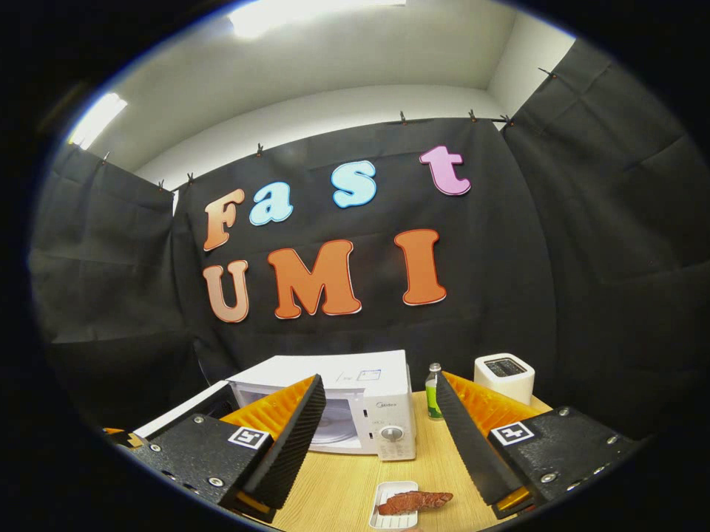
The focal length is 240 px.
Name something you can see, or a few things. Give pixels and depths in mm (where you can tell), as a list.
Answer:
- white toaster [504, 376]: 412 mm
- green bottle [433, 391]
- white microwave [360, 399]: 372 mm

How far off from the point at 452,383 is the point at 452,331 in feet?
2.42

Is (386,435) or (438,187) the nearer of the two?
(386,435)

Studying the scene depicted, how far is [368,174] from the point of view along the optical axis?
0.93m

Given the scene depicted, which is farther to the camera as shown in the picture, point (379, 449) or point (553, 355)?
point (553, 355)

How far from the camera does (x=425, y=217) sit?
0.85 metres

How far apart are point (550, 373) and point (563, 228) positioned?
68.7 centimetres

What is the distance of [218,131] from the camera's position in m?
1.48

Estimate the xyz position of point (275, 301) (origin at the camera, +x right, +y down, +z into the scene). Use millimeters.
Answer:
(-326, 160, 918)

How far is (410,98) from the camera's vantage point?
1.29 metres

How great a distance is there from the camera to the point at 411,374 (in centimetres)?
77.8

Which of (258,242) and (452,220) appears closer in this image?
(452,220)

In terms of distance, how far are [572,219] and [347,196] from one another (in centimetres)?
90.7

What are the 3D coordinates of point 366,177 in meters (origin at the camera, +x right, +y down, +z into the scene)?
(0.042, -0.419, 0.925)

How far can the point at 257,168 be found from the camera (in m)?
1.03

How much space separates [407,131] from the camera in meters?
0.94

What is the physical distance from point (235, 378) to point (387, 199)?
0.85 m

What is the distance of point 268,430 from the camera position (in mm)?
79
